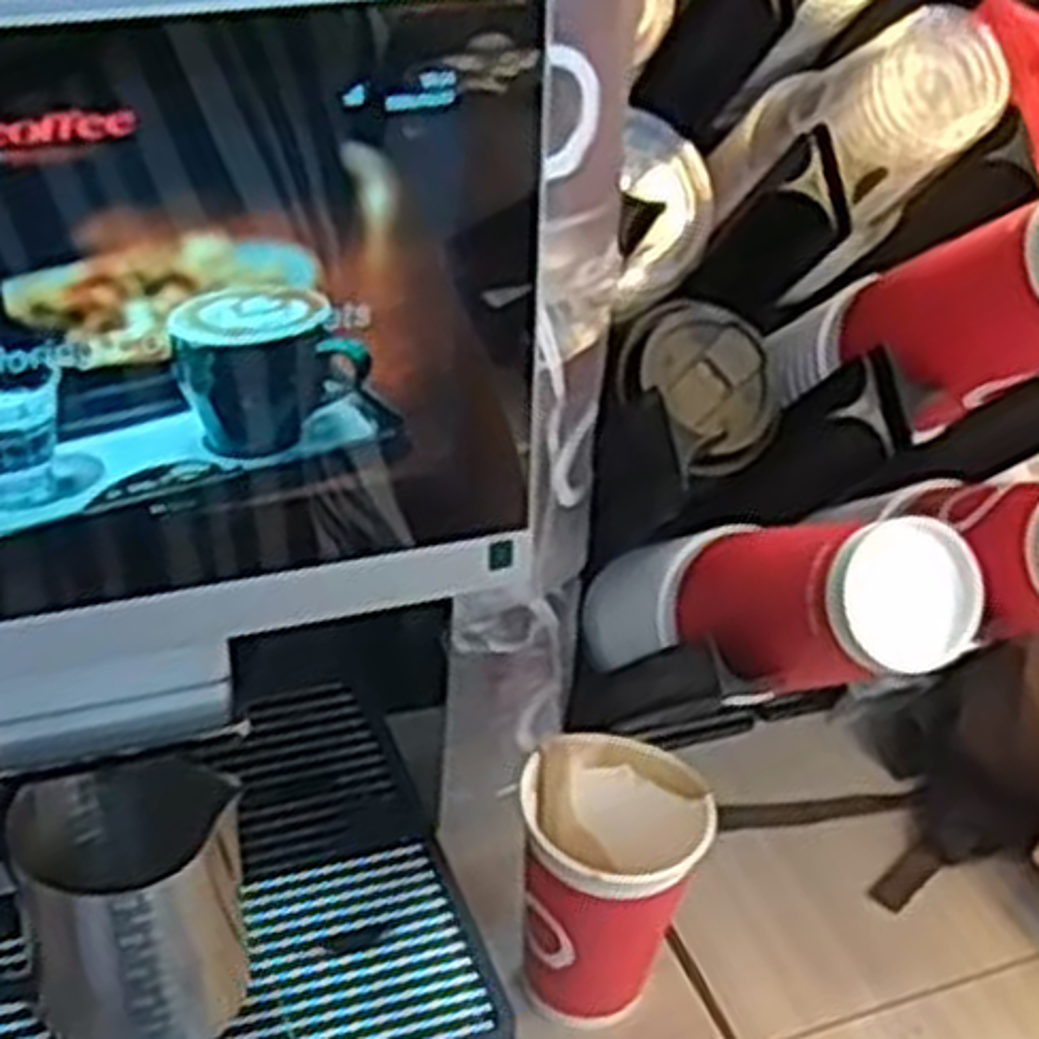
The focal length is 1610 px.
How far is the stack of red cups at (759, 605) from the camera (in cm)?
75.8
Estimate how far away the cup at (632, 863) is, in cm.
76.0
